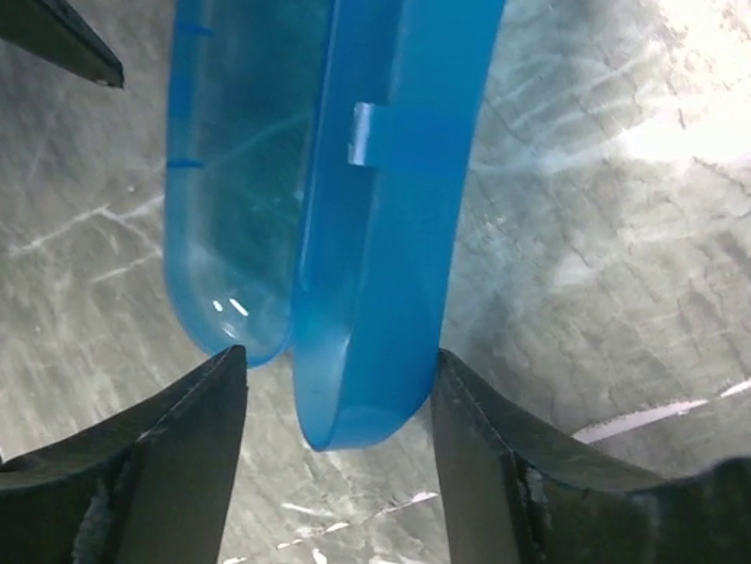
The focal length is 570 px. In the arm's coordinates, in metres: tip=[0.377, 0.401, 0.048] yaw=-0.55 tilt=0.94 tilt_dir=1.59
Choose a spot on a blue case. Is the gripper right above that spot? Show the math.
Blue case: at (395, 26)
Going straight down, the gripper lands at: (335, 362)
Error right in the picture: about 0.032 m
Error up in the picture: about 0.072 m
Picture right, in the arm's axes = (cos(yaw), sin(yaw)) = (cos(-0.55), sin(-0.55)) = (0.853, -0.523)
Picture up, in the arm's axes = (-sin(yaw), cos(yaw)) = (0.523, 0.853)
Move = error right * picture right + error up * picture up = 0.032 * (0.853, -0.523) + 0.072 * (0.523, 0.853) = (0.065, 0.045) m
New position = tip + move = (0.377, 0.401) + (0.065, 0.045) = (0.442, 0.446) m
Length of the move = sqrt(0.065^2 + 0.045^2) = 0.079 m
Lined up (within 0.02 m)? 0.079 >= 0.02, so no
